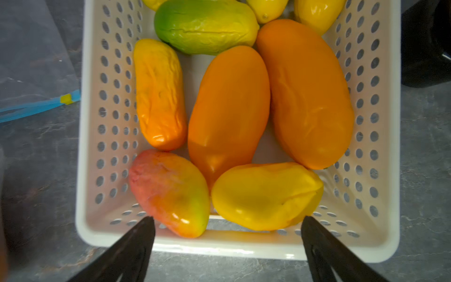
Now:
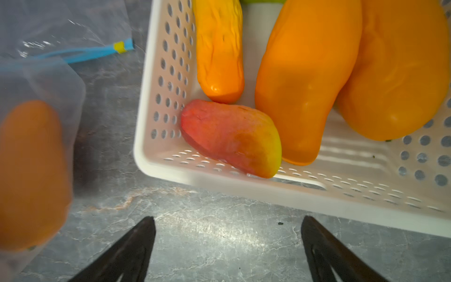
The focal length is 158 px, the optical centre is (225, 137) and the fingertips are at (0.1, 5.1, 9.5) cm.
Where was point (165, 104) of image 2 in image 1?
[111, 164]
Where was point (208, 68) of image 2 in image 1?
[147, 122]
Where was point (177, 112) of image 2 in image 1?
[128, 165]
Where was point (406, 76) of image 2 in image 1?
[315, 121]
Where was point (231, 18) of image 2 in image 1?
[166, 75]
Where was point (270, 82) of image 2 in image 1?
[200, 135]
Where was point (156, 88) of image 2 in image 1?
[95, 154]
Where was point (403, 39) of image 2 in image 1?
[308, 90]
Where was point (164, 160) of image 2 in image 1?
[110, 225]
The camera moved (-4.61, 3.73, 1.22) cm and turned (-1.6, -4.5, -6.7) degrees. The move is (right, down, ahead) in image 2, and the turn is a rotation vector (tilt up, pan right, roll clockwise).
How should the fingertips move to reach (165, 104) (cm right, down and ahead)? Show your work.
Same point in image 1: (111, 164)
Lens distortion: small, but non-square pixels can throw off triangulation
Depth: about 16.0 cm
Right of the camera: about -6.1 cm
Down from the camera: about -3.1 cm
Offset = (right, down, depth) - fingertips = (-6.1, -3.1, 16.0) - (0.1, 5.1, 9.5) = (-6.2, -8.2, 6.5) cm
Between the fingers? no
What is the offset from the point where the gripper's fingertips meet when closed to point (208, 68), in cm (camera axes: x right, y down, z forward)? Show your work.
Same point in image 1: (147, 122)
Lens distortion: small
With the camera's turn undone = (147, 122) rotated by (1.6, 4.5, 6.7) degrees = (164, 110)
Parallax in x = 164 - 208 = -44 px
Pixels from centre = 164 - 225 = -61 px
Depth = (focal length * move right - pixels from centre * move ahead) / parallax = (158 * (-4.61) - (-61) * 1.22) / (-44) = (-728.38 - (-74.42)) / (-44) = -653.96 / (-44) = 14.9 cm
Right of the camera: about -1.7 cm
Down from the camera: about -6.1 cm
Offset = (right, down, depth) - fingertips = (-1.7, -6.1, 14.9) - (0.1, 5.1, 9.5) = (-1.8, -11.2, 5.4) cm
Between the fingers? no
